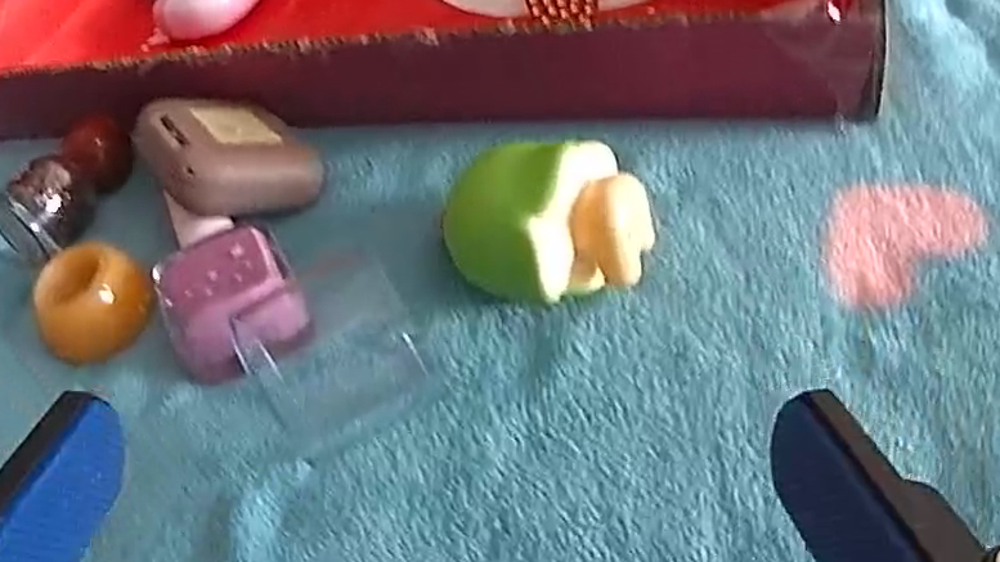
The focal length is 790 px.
### Width across the green toy at x=538, y=223, please. Report lengths in cm. Don't use digits.
Five centimetres

### please estimate depth for the green toy at x=538, y=223
Report lengths in cm. Don't use digits.
Seventeen centimetres

